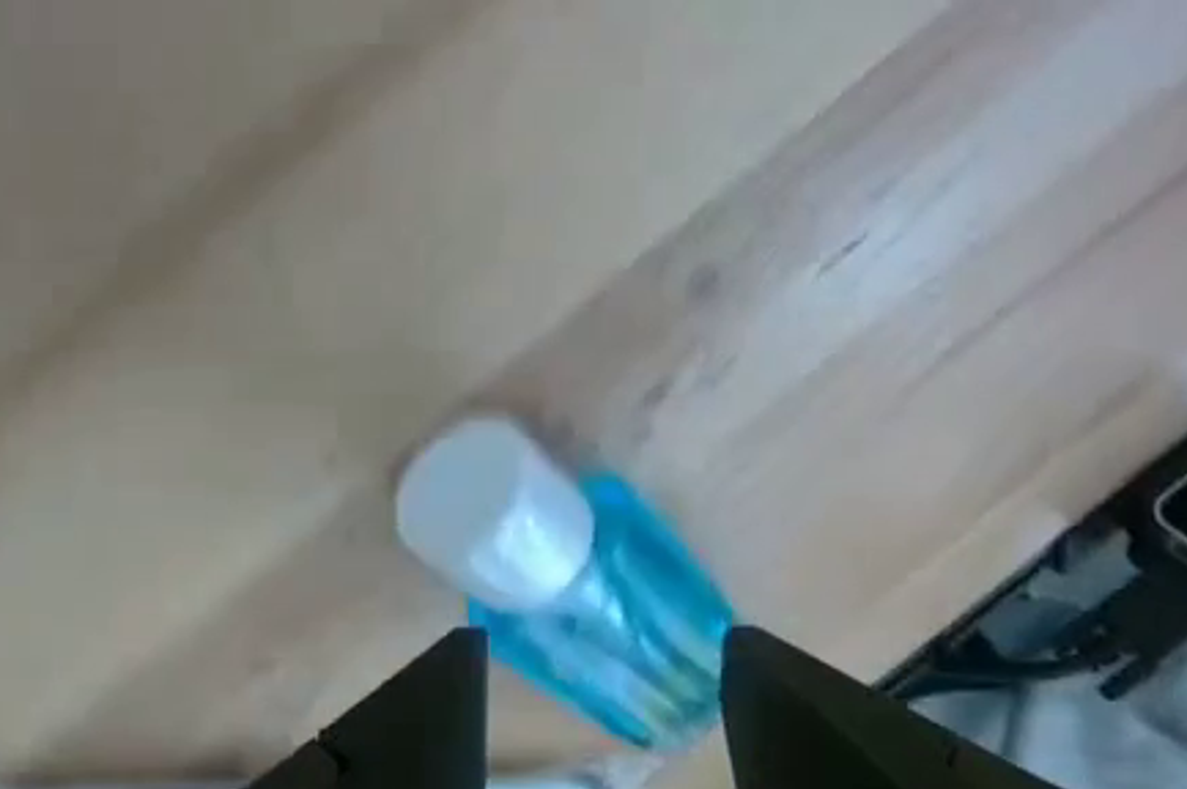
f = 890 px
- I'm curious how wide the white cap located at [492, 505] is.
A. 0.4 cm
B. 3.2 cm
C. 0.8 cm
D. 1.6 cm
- B. 3.2 cm
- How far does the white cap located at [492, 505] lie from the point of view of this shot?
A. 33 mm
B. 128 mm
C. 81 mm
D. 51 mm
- B. 128 mm
